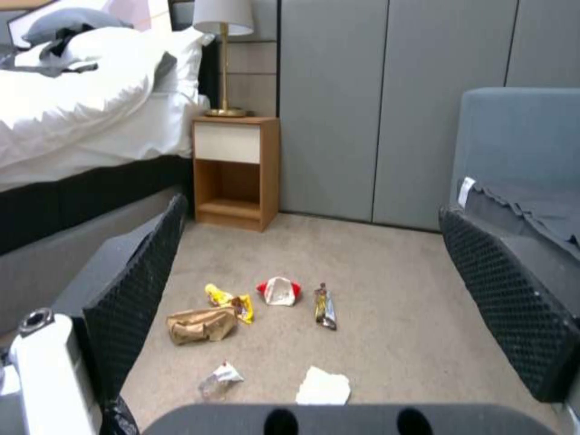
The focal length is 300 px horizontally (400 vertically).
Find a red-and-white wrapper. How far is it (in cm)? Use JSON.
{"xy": [278, 290], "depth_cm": 101.8}
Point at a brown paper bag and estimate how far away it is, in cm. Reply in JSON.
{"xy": [212, 324], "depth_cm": 85.2}
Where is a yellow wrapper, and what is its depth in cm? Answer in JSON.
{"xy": [246, 310], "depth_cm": 95.2}
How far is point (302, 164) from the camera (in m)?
1.74
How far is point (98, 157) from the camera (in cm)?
100.9
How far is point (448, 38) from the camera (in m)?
1.44
